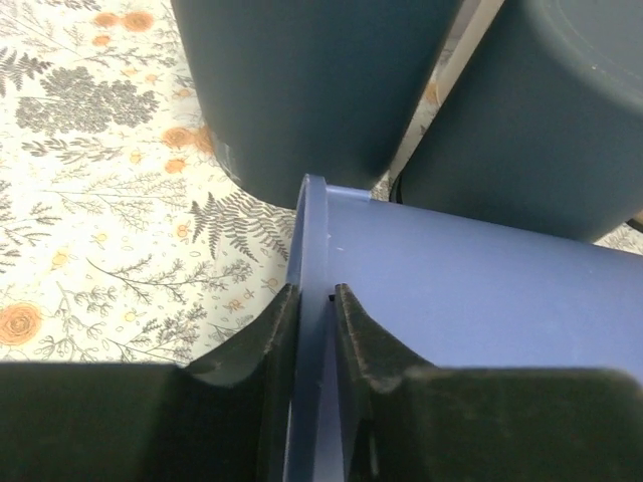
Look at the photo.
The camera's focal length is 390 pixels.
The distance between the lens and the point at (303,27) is nine inches.
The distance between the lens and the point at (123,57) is nineteen inches.
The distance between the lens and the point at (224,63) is ten inches.
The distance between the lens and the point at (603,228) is eleven inches.
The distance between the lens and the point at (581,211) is ten inches.
